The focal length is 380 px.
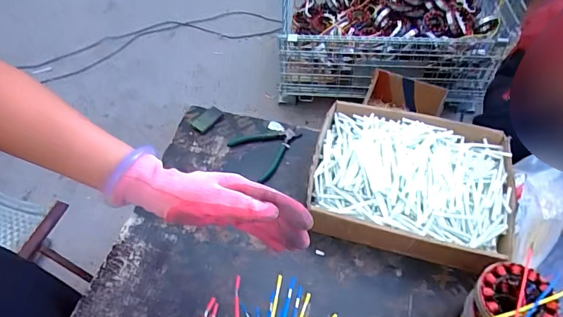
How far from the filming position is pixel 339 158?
0.66m

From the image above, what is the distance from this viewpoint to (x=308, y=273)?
64.1 cm

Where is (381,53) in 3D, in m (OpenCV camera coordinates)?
(0.348, -0.366, 1.327)

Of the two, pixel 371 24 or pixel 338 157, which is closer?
pixel 338 157

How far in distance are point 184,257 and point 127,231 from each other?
0.12 meters

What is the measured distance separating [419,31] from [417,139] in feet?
2.67

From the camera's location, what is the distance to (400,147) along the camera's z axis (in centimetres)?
64.9

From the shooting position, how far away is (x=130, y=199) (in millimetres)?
370

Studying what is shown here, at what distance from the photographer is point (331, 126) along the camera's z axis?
0.73 metres

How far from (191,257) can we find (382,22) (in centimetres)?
112.7

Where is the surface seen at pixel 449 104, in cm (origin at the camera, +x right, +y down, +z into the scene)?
(65.4, -20.9, 148.4)

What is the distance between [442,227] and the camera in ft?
1.93

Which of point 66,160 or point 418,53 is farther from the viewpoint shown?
point 418,53

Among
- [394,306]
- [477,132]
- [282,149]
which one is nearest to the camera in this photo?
[394,306]

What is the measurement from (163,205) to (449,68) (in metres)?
1.26

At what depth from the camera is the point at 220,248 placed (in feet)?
2.18

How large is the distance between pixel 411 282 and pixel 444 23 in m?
1.04

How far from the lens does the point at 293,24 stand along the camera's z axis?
1718 millimetres

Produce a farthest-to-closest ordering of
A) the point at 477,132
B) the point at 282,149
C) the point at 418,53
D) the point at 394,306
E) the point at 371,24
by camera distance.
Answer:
the point at 371,24
the point at 418,53
the point at 282,149
the point at 477,132
the point at 394,306

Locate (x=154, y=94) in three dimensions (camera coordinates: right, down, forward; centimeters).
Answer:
(-59.3, -30.0, 177.8)

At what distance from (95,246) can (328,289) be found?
0.94 meters

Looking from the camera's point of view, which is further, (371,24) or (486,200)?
(371,24)

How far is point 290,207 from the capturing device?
1.196 feet
